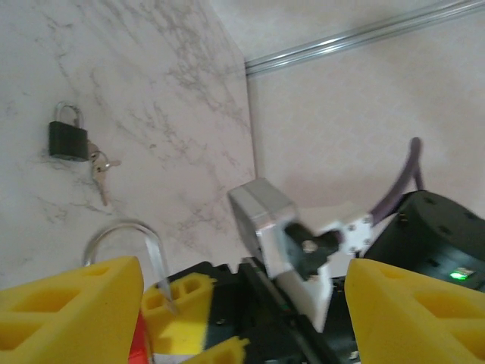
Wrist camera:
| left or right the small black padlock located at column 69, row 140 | Left |
